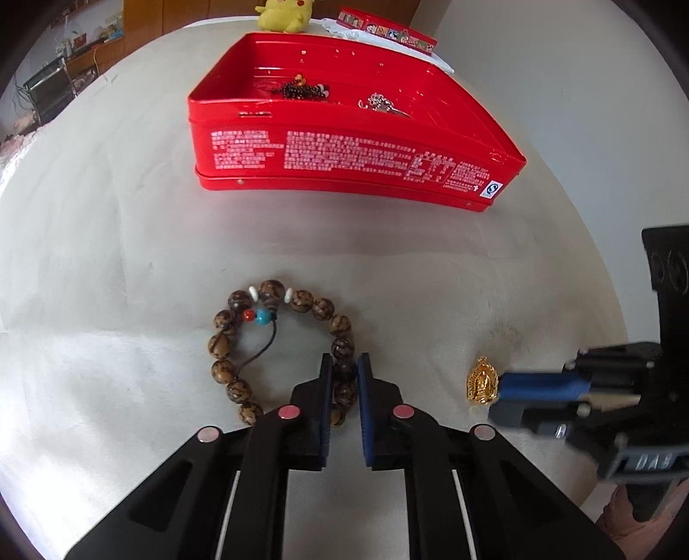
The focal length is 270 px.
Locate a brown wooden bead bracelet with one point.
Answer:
(275, 344)

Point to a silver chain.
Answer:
(381, 103)

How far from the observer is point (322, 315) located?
130 millimetres

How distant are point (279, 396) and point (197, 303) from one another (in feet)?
0.206

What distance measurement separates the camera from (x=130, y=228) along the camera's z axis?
4.92 inches

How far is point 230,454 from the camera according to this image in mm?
63

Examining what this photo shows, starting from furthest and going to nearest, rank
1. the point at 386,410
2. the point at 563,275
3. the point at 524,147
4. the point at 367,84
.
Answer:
the point at 524,147 > the point at 367,84 > the point at 563,275 > the point at 386,410

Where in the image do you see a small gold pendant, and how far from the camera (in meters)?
[482, 383], 0.134 meters

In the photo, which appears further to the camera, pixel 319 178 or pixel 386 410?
pixel 319 178

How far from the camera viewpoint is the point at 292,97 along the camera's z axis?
209mm

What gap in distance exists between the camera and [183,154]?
159 mm

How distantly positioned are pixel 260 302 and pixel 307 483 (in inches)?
3.60

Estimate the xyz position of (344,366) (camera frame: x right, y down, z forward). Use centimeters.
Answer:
(0.0, 3.4, 12.0)

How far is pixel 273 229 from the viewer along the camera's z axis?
150mm

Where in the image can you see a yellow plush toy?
(283, 15)

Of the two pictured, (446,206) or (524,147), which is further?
(524,147)

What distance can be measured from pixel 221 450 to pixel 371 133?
0.165 metres

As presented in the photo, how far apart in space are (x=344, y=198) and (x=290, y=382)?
125 mm

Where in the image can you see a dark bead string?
[301, 89]

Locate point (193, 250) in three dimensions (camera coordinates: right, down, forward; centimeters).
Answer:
(-8.6, -2.5, 13.2)

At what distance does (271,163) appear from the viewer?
0.144 meters

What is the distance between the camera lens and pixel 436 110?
26.9 centimetres

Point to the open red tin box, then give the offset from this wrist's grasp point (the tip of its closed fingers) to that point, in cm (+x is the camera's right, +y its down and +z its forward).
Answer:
(344, 150), offset (0.0, -12.1, 1.3)
